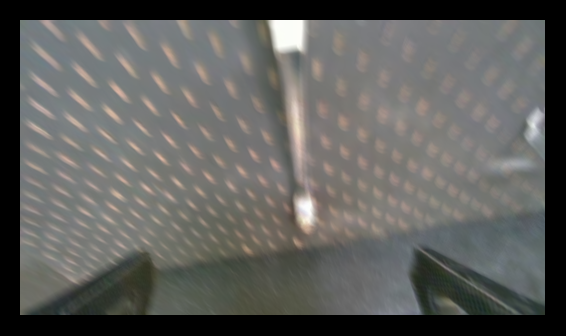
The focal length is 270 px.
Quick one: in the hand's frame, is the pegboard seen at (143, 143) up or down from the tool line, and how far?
up by 0.8 centimeters
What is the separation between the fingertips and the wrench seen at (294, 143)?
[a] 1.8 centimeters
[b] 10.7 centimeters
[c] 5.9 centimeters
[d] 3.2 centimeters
[b]
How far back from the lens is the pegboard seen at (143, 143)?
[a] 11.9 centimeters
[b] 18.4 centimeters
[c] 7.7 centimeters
[b]
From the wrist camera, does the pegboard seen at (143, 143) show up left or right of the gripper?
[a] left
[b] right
[a]
